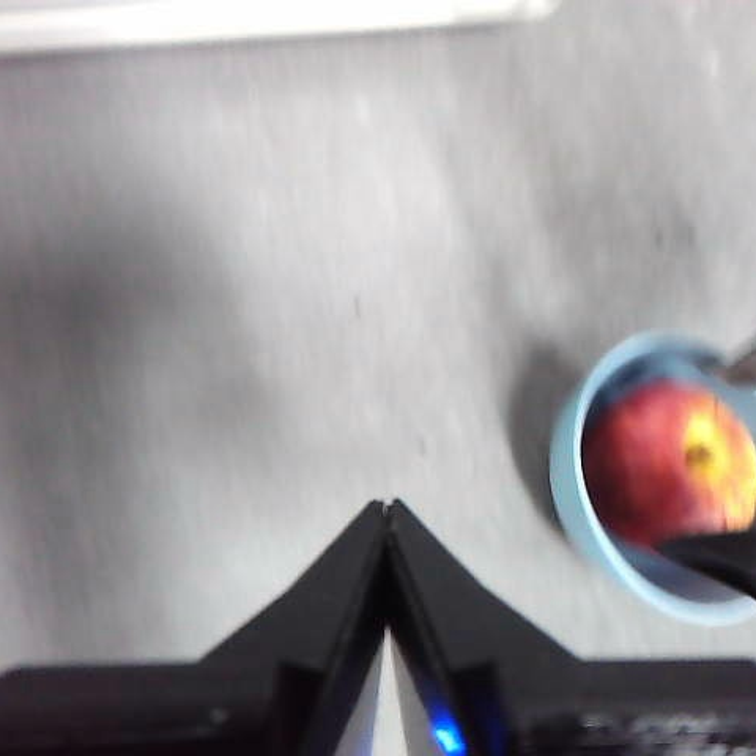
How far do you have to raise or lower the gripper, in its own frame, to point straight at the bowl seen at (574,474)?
down: 7.1 cm

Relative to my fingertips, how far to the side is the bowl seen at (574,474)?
right: 7.8 cm

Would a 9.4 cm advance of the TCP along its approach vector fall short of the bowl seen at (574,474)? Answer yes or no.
yes

